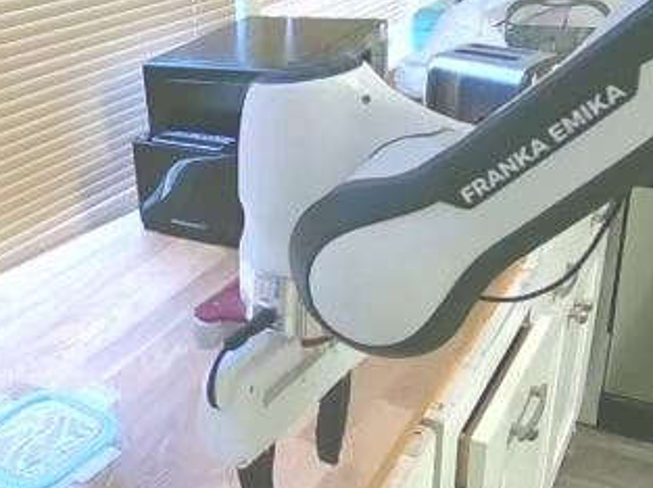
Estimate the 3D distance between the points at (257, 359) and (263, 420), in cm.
4.7
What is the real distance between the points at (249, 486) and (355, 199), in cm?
29.8
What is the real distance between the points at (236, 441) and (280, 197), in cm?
16.2
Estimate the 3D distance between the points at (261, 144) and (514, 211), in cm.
17.7
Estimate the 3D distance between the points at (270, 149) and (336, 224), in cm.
10.6
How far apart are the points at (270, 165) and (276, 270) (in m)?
0.07
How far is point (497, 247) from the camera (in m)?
0.39
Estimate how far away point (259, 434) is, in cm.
55.8
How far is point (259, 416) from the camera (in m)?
0.55
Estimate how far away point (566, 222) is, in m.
0.37
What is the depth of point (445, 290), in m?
0.40
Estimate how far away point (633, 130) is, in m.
0.35
